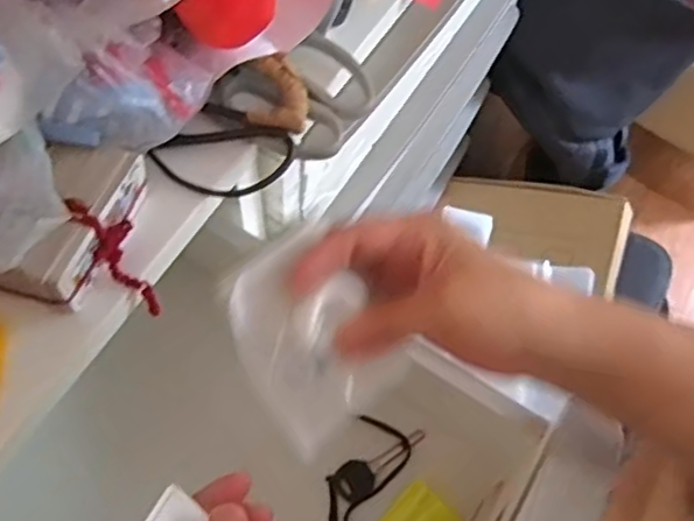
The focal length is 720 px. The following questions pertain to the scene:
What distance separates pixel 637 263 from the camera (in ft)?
3.874

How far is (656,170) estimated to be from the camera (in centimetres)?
154.3

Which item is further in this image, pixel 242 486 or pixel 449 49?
pixel 449 49

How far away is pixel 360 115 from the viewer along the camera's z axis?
47.4 centimetres

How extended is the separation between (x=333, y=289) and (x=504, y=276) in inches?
3.23

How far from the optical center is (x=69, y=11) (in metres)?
0.358

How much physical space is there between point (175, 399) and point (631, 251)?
84.2 cm

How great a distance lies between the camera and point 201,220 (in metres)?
0.454

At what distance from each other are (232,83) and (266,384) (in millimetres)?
213

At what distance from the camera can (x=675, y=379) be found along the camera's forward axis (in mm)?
353

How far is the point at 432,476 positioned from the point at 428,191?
71.9cm

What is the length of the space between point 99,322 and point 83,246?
0.187ft

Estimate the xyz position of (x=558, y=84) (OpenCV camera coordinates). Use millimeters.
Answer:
(327, -276, 1116)

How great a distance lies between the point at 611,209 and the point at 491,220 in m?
0.189

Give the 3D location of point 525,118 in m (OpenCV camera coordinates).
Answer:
(0.289, -0.234, 1.170)

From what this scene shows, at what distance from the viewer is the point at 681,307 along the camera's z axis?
1512 millimetres

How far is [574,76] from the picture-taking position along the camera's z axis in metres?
1.104

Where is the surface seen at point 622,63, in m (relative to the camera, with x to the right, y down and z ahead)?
(0.415, -0.300, 1.085)

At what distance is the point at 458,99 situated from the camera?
1.129 m
